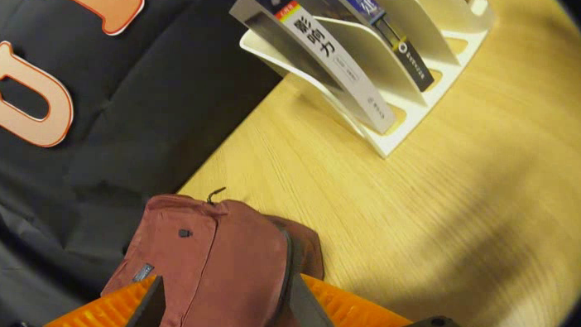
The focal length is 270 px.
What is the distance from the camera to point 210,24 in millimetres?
488

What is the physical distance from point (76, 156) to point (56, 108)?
17.1cm

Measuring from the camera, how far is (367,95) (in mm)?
299

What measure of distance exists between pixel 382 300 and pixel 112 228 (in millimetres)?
831

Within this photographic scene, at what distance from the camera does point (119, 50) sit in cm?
44.3

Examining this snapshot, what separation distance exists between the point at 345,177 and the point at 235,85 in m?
0.40

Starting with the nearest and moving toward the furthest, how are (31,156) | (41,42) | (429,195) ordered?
1. (429,195)
2. (41,42)
3. (31,156)

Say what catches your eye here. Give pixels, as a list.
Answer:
- schoolbag (213, 282)

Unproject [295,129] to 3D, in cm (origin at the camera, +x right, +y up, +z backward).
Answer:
(1.2, 7.2, -49.8)

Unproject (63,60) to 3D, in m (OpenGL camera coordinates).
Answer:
(-0.495, 0.284, -0.397)

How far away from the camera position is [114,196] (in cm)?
68.5

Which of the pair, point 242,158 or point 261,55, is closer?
point 261,55

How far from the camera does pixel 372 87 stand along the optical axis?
0.977ft

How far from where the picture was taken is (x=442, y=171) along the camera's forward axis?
0.837ft

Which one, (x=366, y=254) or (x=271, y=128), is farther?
(x=271, y=128)

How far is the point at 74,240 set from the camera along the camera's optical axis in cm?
61.1

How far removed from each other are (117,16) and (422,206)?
65.2cm

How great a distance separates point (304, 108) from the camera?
517 mm
